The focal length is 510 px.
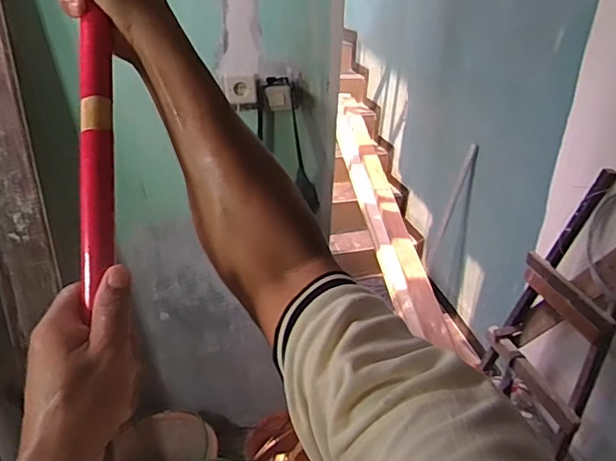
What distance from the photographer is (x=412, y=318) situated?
247.6 centimetres

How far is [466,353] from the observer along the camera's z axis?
106.05 inches

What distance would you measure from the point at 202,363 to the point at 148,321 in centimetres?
22.3

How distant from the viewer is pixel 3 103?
1.130 meters

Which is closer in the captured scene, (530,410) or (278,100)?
(278,100)

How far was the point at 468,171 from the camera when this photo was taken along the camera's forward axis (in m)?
2.712

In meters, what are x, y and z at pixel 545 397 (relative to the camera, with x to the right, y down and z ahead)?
(0.836, 0.586, 1.772)

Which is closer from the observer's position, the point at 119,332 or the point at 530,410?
the point at 119,332

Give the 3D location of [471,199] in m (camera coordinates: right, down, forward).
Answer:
(0.868, -0.166, 2.648)

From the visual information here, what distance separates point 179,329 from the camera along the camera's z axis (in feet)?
5.607

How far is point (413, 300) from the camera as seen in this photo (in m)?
2.484

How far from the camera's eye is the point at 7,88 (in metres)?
1.122

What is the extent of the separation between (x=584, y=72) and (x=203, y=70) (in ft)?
6.077

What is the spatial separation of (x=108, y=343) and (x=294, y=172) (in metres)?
1.125

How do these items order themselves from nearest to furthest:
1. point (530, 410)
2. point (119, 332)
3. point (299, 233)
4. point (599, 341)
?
point (119, 332), point (299, 233), point (599, 341), point (530, 410)

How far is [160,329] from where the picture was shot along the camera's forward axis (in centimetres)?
169.4

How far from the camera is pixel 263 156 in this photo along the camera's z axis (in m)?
0.453

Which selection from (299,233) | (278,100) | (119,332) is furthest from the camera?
(278,100)

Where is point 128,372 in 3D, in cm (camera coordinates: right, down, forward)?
(-12.3, 9.7, 37.4)

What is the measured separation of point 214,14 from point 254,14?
0.098 m

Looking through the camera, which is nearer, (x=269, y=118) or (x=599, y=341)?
(x=269, y=118)

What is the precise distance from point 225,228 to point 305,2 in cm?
103.1

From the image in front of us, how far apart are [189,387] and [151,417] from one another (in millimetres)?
140
